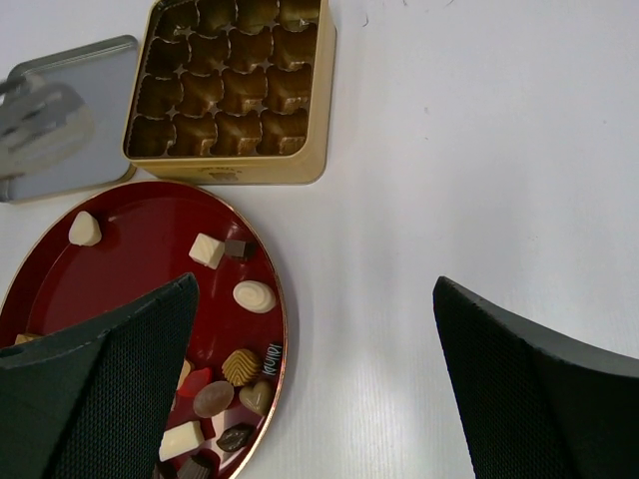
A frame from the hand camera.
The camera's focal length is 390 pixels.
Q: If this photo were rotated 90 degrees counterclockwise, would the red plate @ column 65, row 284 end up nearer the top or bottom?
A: bottom
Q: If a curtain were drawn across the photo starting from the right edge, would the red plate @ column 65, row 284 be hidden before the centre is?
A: no
